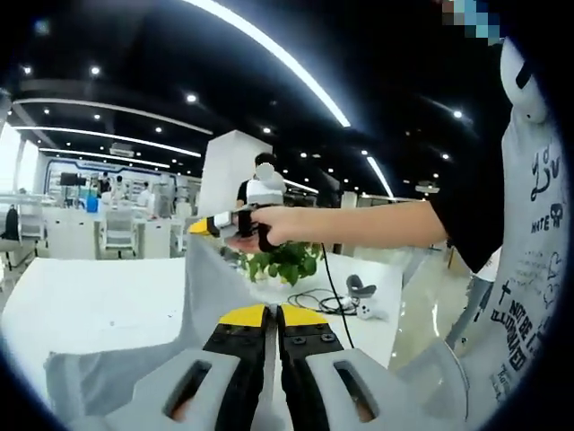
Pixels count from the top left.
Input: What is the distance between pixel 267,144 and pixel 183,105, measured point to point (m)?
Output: 1.98
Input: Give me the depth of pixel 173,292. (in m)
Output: 0.63
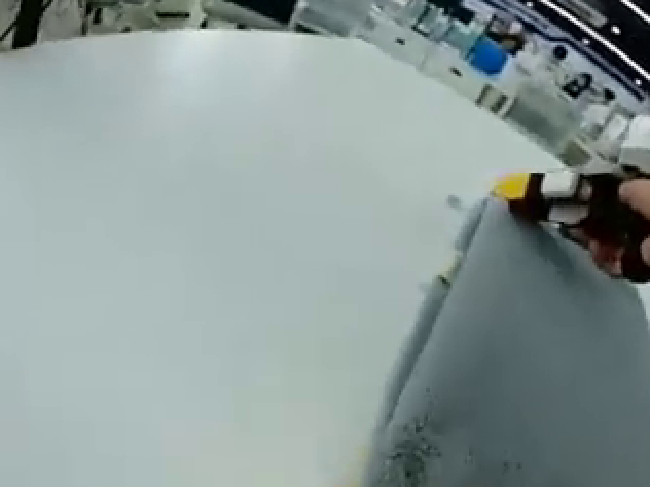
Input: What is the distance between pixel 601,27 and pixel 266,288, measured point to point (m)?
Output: 6.81
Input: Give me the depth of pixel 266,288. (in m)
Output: 0.18
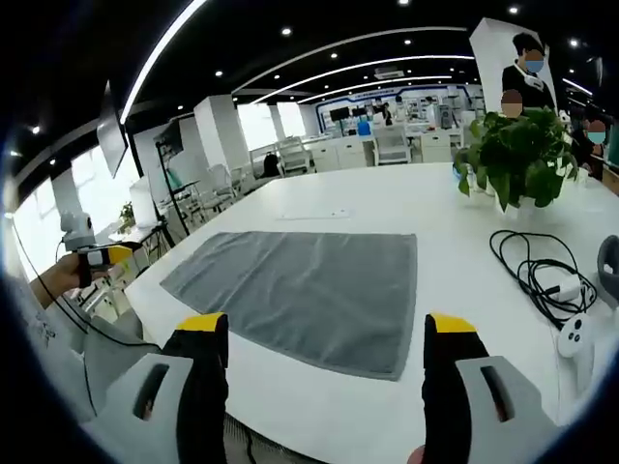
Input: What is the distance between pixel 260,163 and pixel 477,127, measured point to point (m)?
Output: 3.14
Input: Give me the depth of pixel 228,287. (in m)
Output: 0.43
